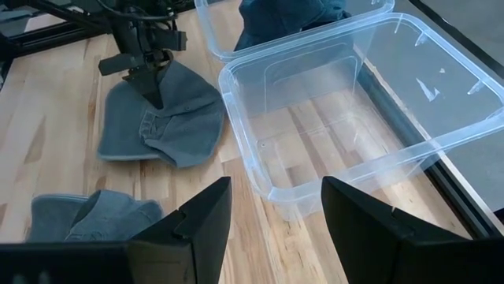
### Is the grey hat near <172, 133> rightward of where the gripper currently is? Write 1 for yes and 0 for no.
0

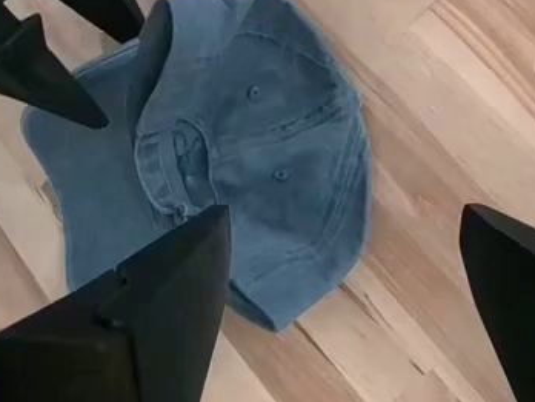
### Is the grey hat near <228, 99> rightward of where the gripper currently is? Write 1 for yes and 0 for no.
0

